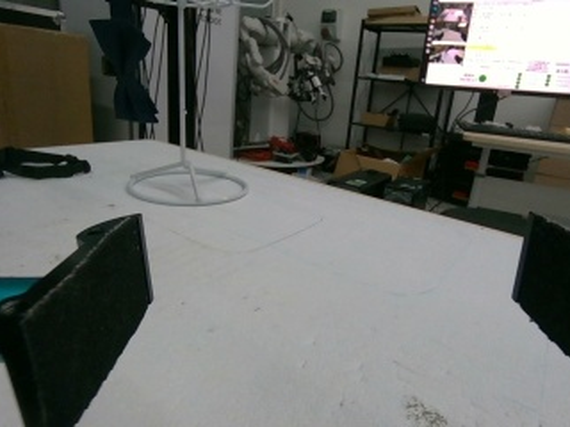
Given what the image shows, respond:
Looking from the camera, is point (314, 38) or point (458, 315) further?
point (314, 38)

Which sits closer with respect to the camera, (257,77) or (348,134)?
(257,77)

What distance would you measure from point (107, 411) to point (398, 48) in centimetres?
332.8

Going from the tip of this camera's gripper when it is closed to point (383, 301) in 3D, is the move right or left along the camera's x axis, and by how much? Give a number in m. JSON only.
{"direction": "right", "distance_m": 0.055}

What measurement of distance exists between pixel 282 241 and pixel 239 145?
9.467ft

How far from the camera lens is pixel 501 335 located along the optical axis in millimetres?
228

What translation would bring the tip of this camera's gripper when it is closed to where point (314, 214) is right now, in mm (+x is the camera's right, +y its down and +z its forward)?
(20, -7, 292)

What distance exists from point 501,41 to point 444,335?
1615 mm

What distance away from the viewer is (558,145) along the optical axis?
1.251m

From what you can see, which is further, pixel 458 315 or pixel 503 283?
pixel 503 283

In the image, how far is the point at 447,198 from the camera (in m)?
2.645

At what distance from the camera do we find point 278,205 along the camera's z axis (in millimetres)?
424

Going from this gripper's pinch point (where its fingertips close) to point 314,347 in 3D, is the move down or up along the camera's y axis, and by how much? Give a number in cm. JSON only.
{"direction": "down", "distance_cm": 6.4}

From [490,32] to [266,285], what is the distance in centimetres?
162.8

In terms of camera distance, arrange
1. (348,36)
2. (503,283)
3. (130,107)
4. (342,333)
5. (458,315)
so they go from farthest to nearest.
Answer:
1. (348,36)
2. (130,107)
3. (503,283)
4. (458,315)
5. (342,333)

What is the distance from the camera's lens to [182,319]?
0.221 metres

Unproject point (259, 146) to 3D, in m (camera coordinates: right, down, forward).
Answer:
(-0.211, -0.547, 3.171)

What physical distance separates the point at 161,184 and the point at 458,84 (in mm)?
1484

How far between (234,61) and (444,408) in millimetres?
2419

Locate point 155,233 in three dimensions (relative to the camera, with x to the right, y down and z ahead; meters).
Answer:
(-0.109, 0.017, 0.327)

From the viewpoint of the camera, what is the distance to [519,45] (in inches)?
56.85

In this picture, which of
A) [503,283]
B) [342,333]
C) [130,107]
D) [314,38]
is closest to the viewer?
[342,333]

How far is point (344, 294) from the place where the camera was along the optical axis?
0.849 ft

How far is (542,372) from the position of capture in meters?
0.201

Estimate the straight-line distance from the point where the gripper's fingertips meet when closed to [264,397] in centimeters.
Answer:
9.8

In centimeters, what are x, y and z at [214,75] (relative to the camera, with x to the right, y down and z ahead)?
(-41.3, -81.0, 226.9)

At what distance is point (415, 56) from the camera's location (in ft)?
9.707
